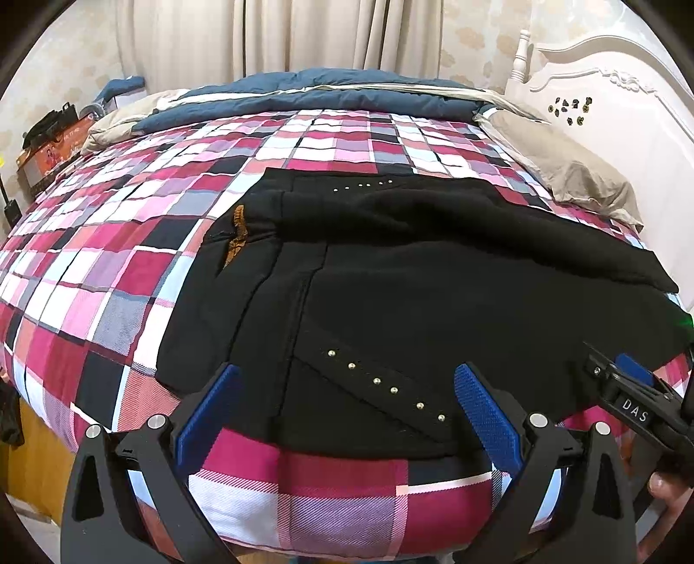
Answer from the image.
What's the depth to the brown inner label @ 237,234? I'd say 0.240 m.
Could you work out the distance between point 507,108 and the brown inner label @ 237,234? Around 0.999 m, point to point.
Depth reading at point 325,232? It's about 0.240 m away.
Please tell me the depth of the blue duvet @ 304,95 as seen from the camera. 0.651 m, roughly.
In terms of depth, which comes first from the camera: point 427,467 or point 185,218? Looks like point 427,467.
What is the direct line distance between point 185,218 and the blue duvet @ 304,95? About 0.645 m.
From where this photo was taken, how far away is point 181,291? The depth is 0.194 m.
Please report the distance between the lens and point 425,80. 0.677 m from the camera.
